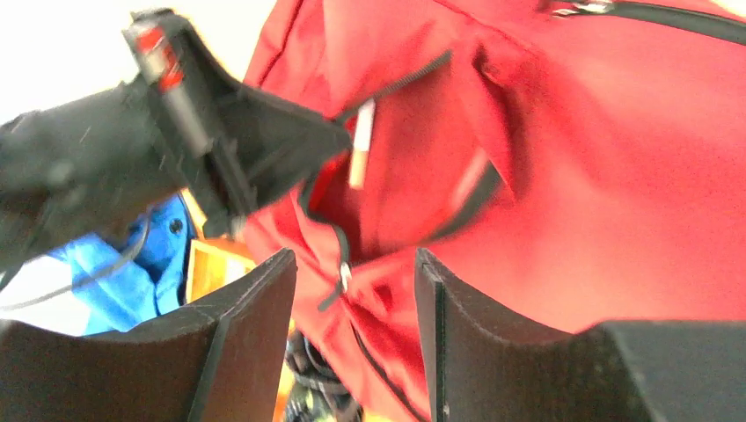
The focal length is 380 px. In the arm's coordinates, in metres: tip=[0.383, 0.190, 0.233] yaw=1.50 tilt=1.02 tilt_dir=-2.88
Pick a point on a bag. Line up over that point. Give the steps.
Bag: at (555, 166)
Spot straight below the gripper: (449, 249)
Offset right in the image ≈ 0.069 m
Offset up in the image ≈ 0.051 m
Image right, in the arm's axes = (cos(yaw), sin(yaw)) = (cos(1.50), sin(1.50)) = (0.071, 0.997)
Image up, in the arm's axes = (-sin(yaw), cos(yaw)) = (-0.997, 0.071)
Move = offset right × image right + offset up × image up = 0.069 × (0.071, 0.997) + 0.051 × (-0.997, 0.071) = (-0.046, 0.072) m
Goal = tip + move = (0.383, 0.190) + (-0.046, 0.072) = (0.337, 0.262) m
Length of the move = √((-0.046)² + 0.072²) = 0.085 m
Lined up already (within 0.02 m)? 0.085 ≥ 0.02, so no
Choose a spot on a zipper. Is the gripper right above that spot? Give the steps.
Zipper: at (723, 28)
Spot straight below the gripper: (449, 249)
Offset right in the image ≈ 0.142 m
Offset up in the image ≈ 0.106 m
Image right, in the arm's axes = (cos(yaw), sin(yaw)) = (cos(1.50), sin(1.50)) = (0.071, 0.997)
Image up, in the arm's axes = (-sin(yaw), cos(yaw)) = (-0.997, 0.071)
Move = offset right × image right + offset up × image up = 0.142 × (0.071, 0.997) + 0.106 × (-0.997, 0.071) = (-0.096, 0.149) m
Goal = tip + move = (0.383, 0.190) + (-0.096, 0.149) = (0.287, 0.339) m
Length of the move = √((-0.096)² + 0.149²) = 0.177 m
Lined up (within 0.02 m)? 0.177 ≥ 0.02, so no
